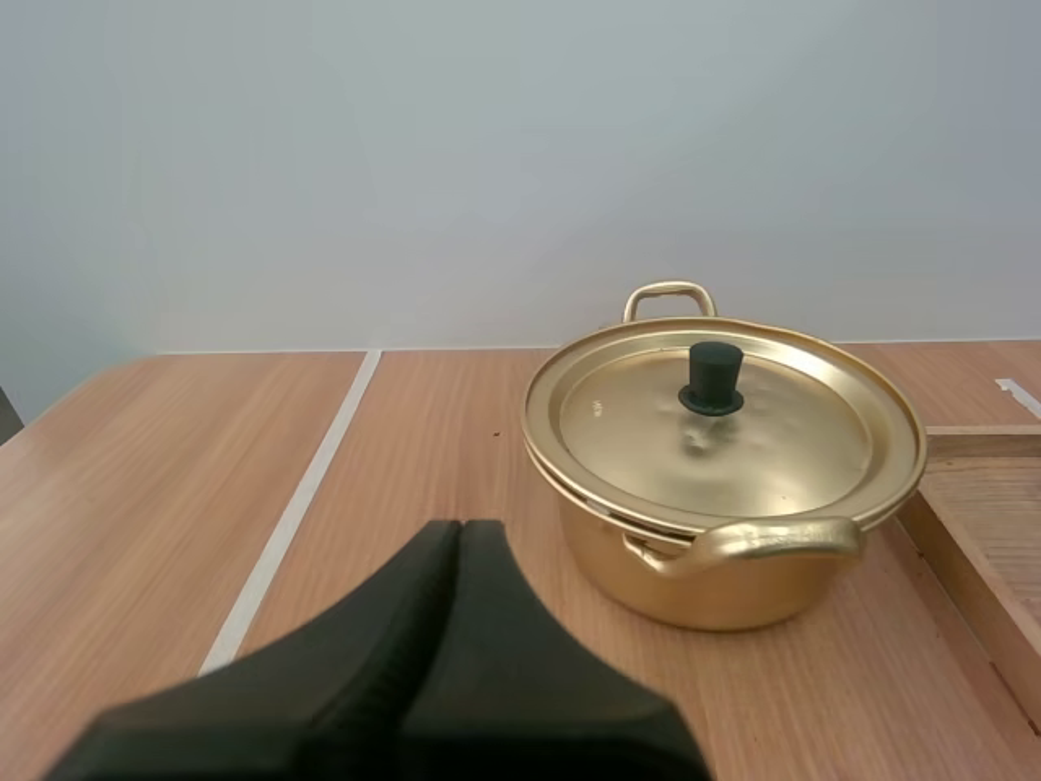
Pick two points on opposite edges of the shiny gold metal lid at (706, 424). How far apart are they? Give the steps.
Physical size ≈ 16.2 cm
Edge pixels: (553, 357), (895, 508)
Size in pixels = √((895 − 553)² + (508 − 357)²) = 374 px
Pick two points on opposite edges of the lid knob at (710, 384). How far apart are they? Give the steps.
Physical size ≈ 3.1 cm
Edge pixels: (710, 342), (710, 415)
Size in pixels = 415 − 342 = 73 px
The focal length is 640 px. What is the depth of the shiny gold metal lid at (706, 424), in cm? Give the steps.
Distance = focal length × physical size / size in pixels = 640 × 16.2 / 374 = 27.7 cm
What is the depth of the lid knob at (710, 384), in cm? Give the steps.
Distance = focal length × physical size / size in pixels = 640 × 3.1 / 73 = 27.2 cm
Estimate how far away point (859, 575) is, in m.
0.29
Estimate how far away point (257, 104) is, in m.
0.41
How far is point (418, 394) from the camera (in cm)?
44.3
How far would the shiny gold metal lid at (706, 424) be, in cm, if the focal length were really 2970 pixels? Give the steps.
Distance = focal length × physical size / size in pixels = 2970 × 16.2 / 374 = 128.6 cm
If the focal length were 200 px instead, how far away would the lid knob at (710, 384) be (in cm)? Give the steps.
Distance = focal length × physical size / size in pixels = 200 × 3.1 / 73 = 8.5 cm
